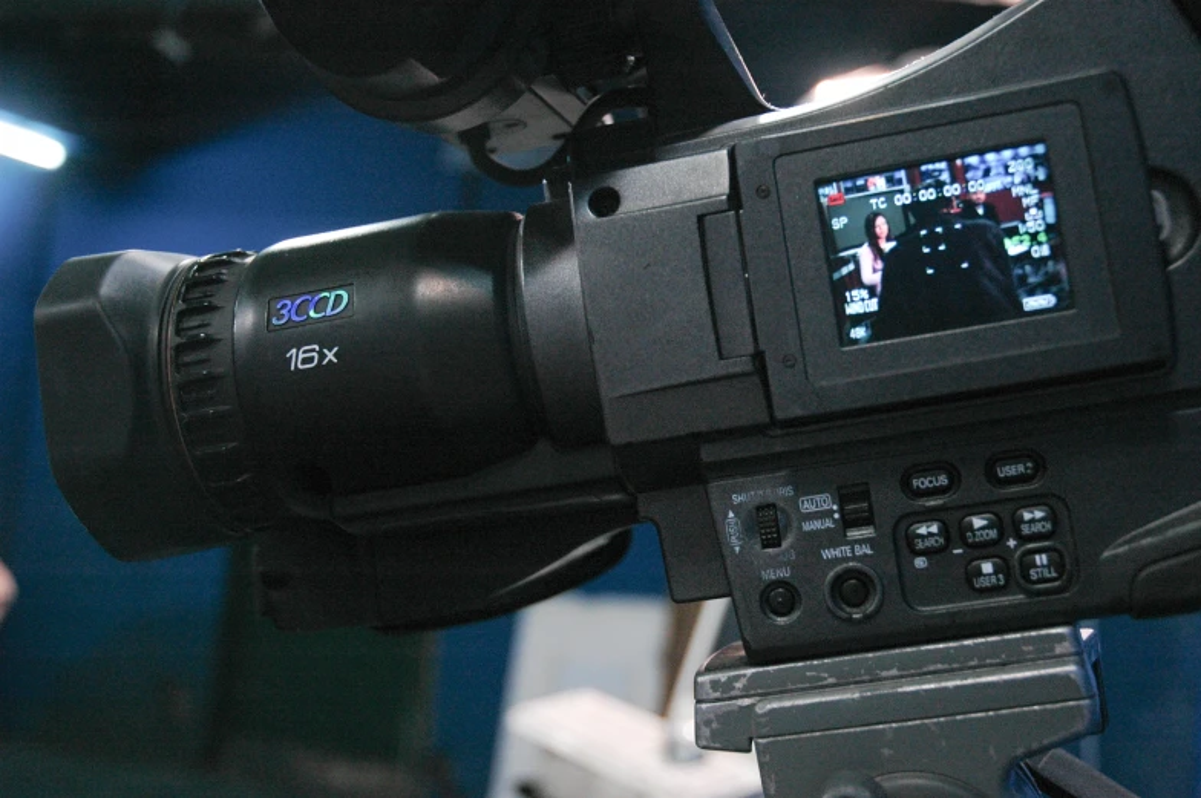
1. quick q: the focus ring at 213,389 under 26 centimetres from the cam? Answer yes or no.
no
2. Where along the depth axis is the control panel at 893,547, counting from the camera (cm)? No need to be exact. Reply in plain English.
The distance from the camera to the control panel at 893,547 is 36 centimetres.
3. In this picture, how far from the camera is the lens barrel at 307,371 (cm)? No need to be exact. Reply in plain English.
The lens barrel at 307,371 lies at roughly 39 centimetres from the camera.
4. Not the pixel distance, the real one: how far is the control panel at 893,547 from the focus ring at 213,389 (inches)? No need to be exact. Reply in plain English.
The 3D distance between the control panel at 893,547 and the focus ring at 213,389 comes to 6 inches.
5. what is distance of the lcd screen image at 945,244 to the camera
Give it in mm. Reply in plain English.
Measured from the camera, the lcd screen image at 945,244 is 351 millimetres away.
